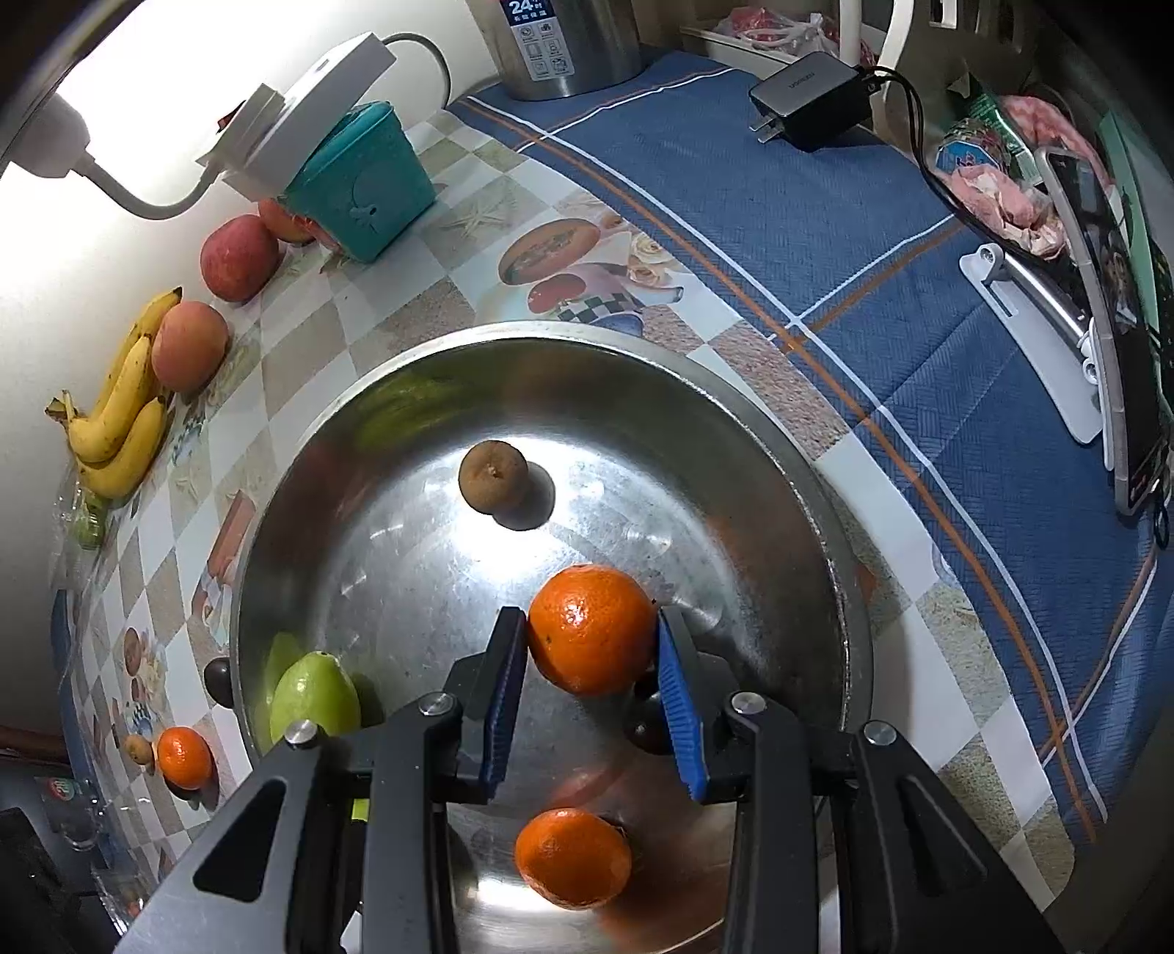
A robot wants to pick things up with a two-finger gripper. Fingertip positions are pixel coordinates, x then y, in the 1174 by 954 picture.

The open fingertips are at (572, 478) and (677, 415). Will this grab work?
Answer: No

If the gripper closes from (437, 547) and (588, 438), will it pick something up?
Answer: Yes

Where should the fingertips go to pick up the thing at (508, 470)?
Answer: [[465, 539], [544, 433]]

